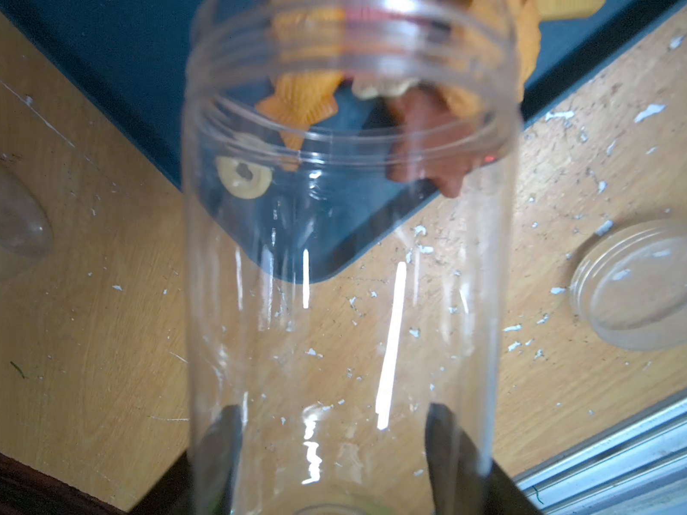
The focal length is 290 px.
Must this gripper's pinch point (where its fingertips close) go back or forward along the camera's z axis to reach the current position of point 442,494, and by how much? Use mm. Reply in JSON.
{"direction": "back", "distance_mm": 19}

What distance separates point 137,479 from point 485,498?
1.352 feet

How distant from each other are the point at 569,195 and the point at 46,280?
33.5 cm

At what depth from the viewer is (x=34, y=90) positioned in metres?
0.143

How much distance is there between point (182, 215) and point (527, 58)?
0.598 ft

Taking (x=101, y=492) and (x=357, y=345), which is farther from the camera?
(x=101, y=492)

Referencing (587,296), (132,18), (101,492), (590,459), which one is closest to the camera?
(132,18)

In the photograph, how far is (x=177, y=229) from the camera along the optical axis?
0.567 feet

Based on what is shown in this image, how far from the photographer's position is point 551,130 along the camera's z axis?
0.137m

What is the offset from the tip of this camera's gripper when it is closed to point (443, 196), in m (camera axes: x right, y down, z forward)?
(0.057, -0.081, 0.061)

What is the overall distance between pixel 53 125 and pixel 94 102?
48mm

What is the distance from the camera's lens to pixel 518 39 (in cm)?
11.7

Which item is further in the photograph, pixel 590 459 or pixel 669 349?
pixel 590 459

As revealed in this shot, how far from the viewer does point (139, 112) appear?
0.142 meters

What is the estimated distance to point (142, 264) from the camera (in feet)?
0.609

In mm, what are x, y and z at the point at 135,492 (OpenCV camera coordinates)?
(-249, 263, 328)

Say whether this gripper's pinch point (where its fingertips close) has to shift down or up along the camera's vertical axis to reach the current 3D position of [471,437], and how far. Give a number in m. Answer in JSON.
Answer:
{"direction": "down", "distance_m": 0.080}

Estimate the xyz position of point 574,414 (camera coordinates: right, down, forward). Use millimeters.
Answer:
(165, 106, 215)

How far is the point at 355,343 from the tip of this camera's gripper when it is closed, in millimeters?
109

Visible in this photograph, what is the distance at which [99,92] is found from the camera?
13.4cm

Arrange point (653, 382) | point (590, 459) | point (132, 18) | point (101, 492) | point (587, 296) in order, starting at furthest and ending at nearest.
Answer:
point (101, 492) → point (590, 459) → point (653, 382) → point (587, 296) → point (132, 18)

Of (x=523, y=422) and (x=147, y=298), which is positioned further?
(x=523, y=422)

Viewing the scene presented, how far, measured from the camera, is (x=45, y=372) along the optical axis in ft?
0.808

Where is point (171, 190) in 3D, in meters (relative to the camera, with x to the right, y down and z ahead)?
(-0.099, -0.036, 0.162)

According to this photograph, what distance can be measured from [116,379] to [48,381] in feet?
0.249

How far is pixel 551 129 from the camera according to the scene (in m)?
0.137

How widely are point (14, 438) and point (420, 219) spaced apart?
0.484 metres
